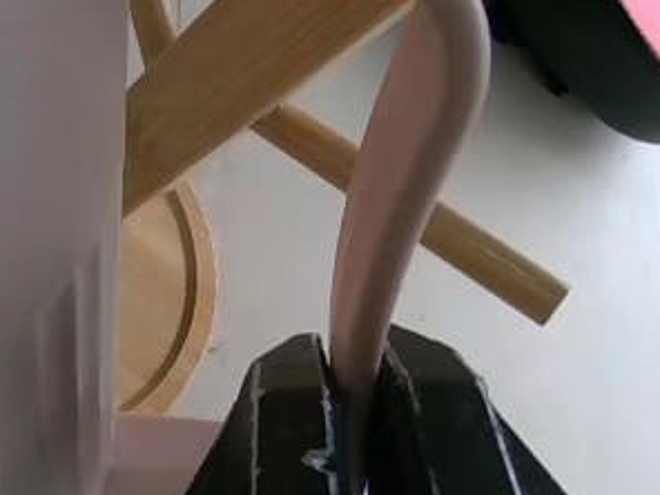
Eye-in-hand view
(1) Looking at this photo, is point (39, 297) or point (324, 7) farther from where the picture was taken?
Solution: Point (324, 7)
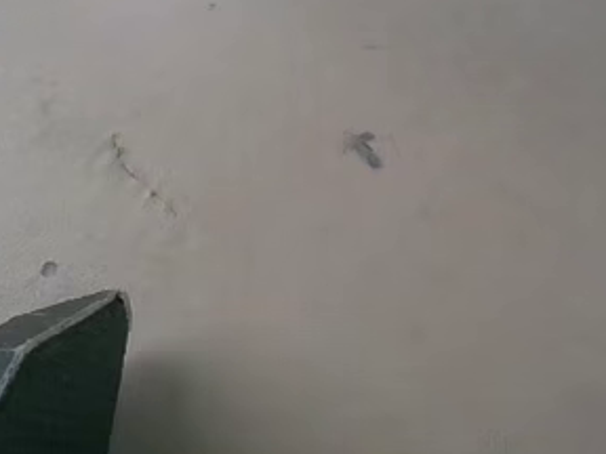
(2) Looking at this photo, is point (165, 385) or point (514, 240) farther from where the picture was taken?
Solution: Point (514, 240)
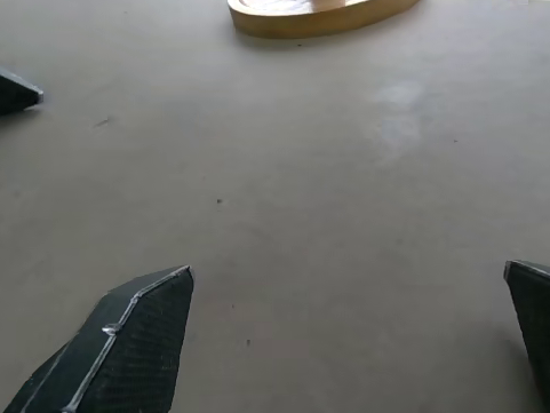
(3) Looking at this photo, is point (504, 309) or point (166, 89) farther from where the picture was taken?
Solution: Point (166, 89)
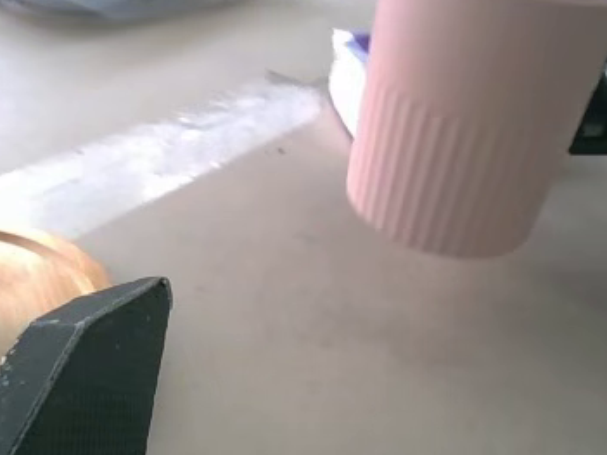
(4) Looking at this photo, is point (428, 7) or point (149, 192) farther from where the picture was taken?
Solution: Point (149, 192)
